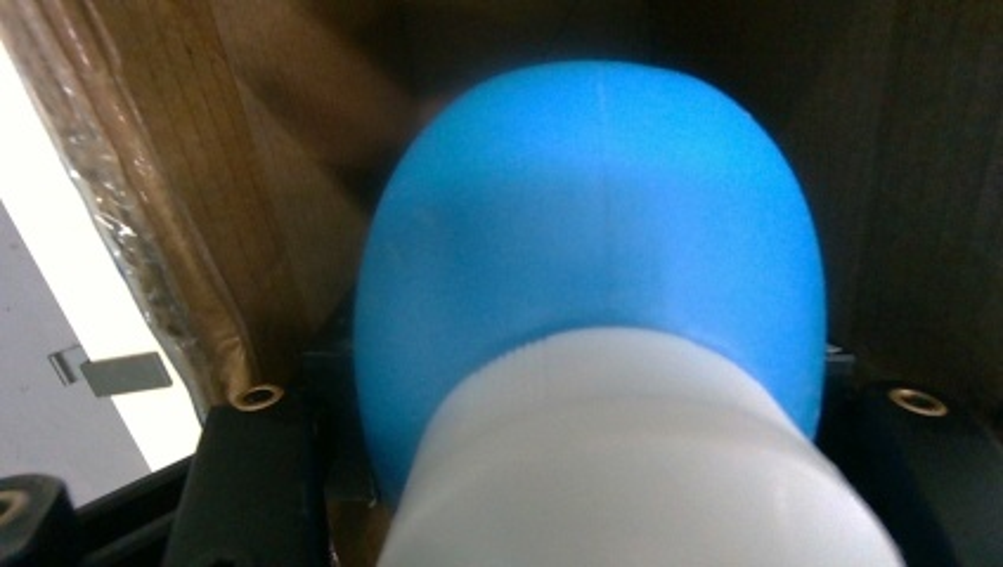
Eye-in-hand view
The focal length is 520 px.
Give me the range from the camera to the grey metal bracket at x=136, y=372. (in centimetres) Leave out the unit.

26.6

